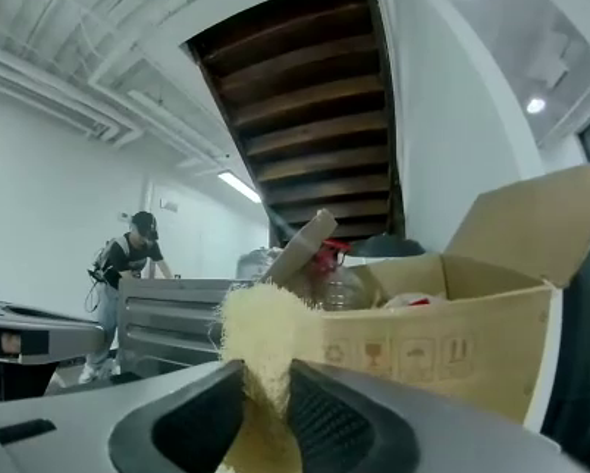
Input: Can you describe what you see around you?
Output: My gripper is holding a pale yellow, rough-textured piece of material in front of a cardboard box with assorted items in it. To the left, a person in a dark cap and dark top stands by a grey slatted object. The room has white walls, exposed pipes on the ceiling and the underside of a dark staircase overhead.
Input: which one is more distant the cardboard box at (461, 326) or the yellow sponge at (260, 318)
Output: The cardboard box is further.
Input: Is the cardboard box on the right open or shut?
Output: Open, with a flap raised
